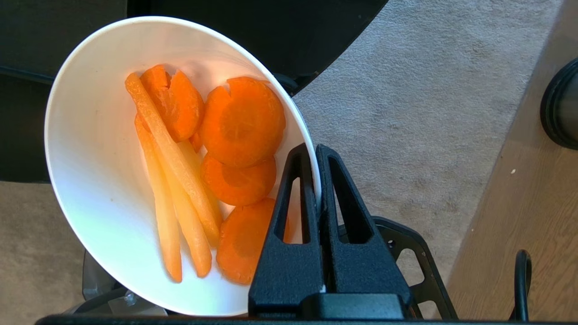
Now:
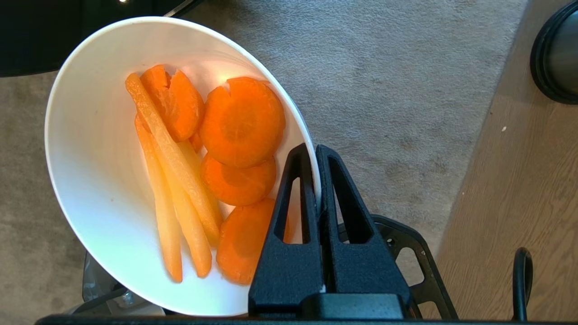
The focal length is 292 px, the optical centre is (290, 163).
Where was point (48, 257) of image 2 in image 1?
[69, 288]
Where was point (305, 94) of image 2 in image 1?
[323, 138]
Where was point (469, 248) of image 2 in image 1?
[476, 280]
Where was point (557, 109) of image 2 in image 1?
[563, 154]
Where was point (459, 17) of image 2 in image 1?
[475, 68]
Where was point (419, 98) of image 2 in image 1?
[433, 143]
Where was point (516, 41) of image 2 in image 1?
[527, 91]
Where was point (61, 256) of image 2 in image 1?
[81, 287]
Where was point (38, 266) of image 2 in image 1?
[58, 296]
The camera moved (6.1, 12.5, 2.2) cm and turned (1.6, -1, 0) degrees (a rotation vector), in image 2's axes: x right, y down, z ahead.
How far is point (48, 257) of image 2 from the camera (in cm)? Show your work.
Same point in image 1: (69, 288)
Lens distortion: small
Corrected for the turn = (69, 288) rotated by (-1.6, 1, 0) degrees = (74, 296)
Parallax in y = 296 - 257 = 39 px
Pixels from centre = 296 - 163 = 133 px
Depth = (focal length · move down - pixels from centre · move ahead) / parallax = (292 · 12.5 - 133 · 2.2) / 39 = (3650 - 292.6) / 39 = 3357.4 / 39 = 86.1 cm
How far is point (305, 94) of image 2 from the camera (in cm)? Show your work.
Same point in image 1: (323, 138)
Lens distortion: small
Corrected for the turn = (323, 138) rotated by (-1.6, 1, 0) degrees = (328, 146)
Parallax in y = 146 - 94 = 52 px
Pixels from centre = 146 - 163 = -17 px
Depth = (focal length · move down - pixels from centre · move ahead) / parallax = (292 · 12.5 - (-17) · 2.2) / 52 = (3650 - (-37.4)) / 52 = 3687.4 / 52 = 70.9 cm
